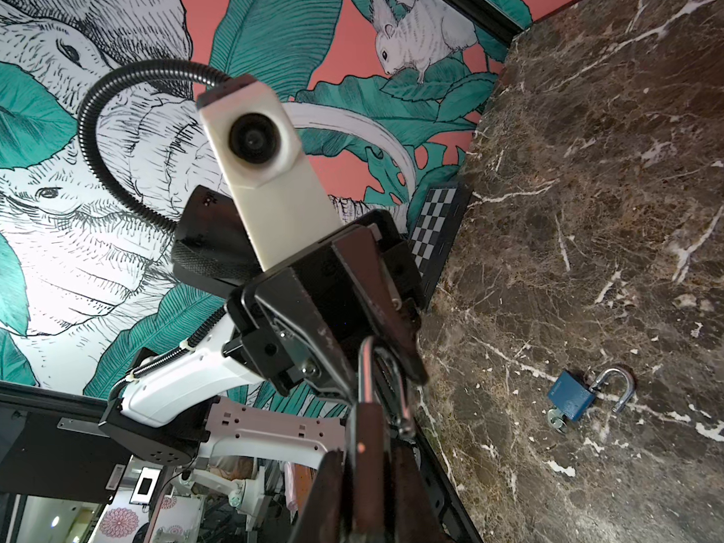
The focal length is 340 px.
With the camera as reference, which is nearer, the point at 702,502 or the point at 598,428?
the point at 702,502

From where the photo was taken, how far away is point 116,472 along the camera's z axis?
0.778m

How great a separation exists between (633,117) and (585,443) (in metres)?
0.352

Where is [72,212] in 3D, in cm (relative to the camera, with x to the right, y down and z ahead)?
(-53.0, -10.0, 61.8)

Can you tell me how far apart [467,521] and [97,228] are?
2.517 feet

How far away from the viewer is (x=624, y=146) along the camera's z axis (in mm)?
397

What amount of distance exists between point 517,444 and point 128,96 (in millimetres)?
795

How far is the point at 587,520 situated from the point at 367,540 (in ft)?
1.222

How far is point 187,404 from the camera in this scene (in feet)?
1.167

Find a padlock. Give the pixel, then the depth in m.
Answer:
[363,376], 0.104 m

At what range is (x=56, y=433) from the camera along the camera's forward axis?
76.6 centimetres

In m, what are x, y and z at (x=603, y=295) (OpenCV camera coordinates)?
(0.263, 0.024, 0.364)

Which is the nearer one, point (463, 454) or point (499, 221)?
point (463, 454)

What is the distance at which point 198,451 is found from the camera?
41.8 cm

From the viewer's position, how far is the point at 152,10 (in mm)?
579

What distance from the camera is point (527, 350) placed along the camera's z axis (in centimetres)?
43.3

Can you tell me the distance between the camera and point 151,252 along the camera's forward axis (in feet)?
2.198

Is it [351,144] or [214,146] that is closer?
[214,146]
